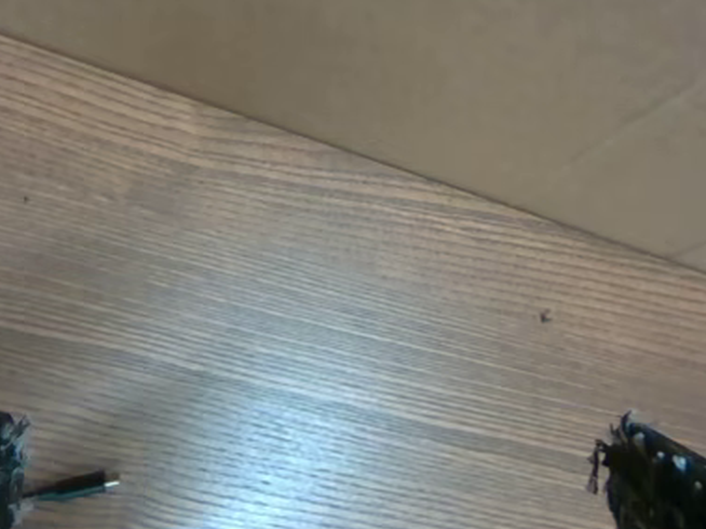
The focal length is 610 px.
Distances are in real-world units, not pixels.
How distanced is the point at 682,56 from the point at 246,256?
253mm

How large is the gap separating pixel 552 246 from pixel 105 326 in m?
0.309

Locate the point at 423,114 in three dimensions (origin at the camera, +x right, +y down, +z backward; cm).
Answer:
(4.2, -9.1, -36.5)

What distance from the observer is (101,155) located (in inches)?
13.78

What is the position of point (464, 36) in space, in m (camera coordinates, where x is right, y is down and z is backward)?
(0.056, -0.114, -0.301)

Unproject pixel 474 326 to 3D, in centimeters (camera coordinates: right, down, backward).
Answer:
(7.9, 4.1, -40.6)

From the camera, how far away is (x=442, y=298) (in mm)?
403

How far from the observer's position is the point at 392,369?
37.7 centimetres

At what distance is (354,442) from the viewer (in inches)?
14.05

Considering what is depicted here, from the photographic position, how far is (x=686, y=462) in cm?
8.1

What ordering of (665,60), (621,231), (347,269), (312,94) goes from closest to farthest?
(665,60) < (312,94) < (347,269) < (621,231)

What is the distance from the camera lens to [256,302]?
359 millimetres

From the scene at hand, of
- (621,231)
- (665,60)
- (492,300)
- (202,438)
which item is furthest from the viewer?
(621,231)

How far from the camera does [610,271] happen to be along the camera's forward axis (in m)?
0.460

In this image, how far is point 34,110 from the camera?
13.52 inches

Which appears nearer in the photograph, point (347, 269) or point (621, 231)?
point (347, 269)

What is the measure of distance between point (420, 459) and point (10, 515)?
301 mm

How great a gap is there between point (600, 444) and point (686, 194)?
0.174 metres

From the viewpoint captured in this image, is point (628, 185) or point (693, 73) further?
point (628, 185)

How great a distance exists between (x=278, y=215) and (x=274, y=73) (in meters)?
0.086

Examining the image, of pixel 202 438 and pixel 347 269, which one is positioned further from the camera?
pixel 347 269

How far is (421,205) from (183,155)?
16.2 centimetres

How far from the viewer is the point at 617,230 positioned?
1.493 feet
